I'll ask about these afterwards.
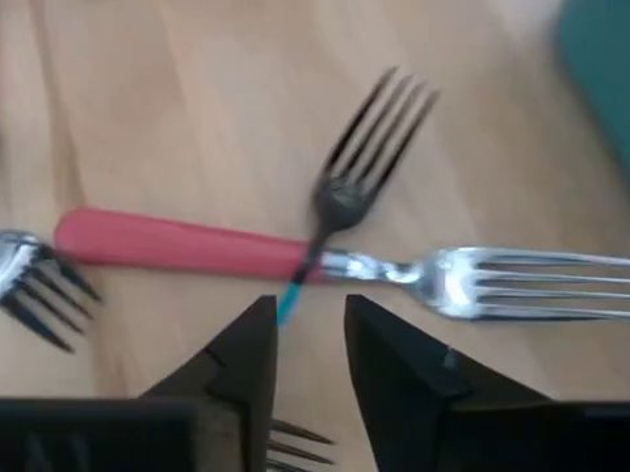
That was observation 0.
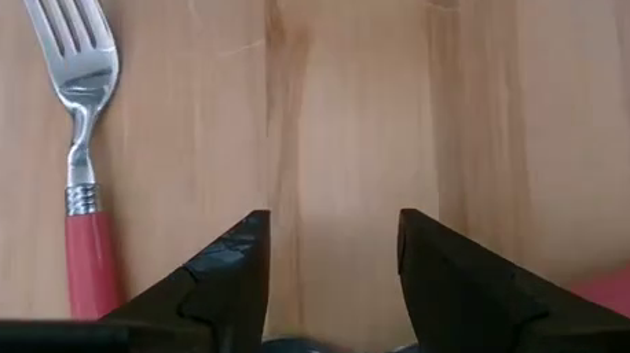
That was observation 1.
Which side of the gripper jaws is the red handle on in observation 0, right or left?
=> left
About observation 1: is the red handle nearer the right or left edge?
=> left
